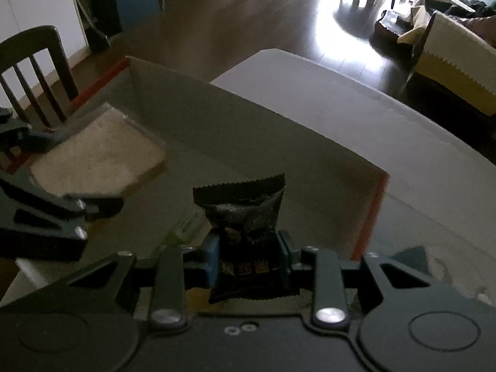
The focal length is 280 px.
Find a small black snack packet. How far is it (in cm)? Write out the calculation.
Position in the image: (242, 211)
Opposite edges: (238, 183), (256, 299)
Size in the image = sqrt((256 - 238)^2 + (299 - 183)^2) = 117 px
Real size ≈ 5.8 cm
Depth = focal length * real size / size in the image = 280 * 5.8 / 117 = 13.9 cm
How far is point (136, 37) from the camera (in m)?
1.738
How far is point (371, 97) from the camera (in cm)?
41.3
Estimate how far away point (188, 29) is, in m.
1.824
